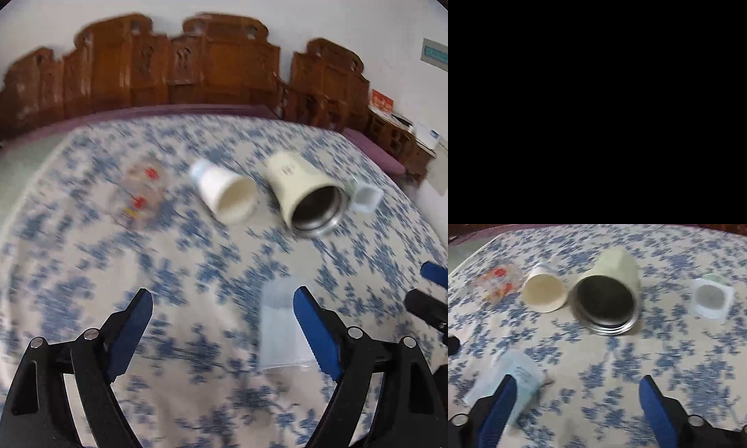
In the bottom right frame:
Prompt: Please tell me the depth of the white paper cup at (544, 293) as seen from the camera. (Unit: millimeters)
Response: 328 mm.

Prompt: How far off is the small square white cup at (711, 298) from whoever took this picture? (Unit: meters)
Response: 0.257 m.

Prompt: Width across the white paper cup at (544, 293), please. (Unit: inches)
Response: About 2.9 in.

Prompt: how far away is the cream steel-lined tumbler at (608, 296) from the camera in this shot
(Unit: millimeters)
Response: The cream steel-lined tumbler at (608, 296) sits about 287 mm away.

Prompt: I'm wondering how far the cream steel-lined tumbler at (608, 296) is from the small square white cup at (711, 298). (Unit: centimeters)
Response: 15.5 cm or so.

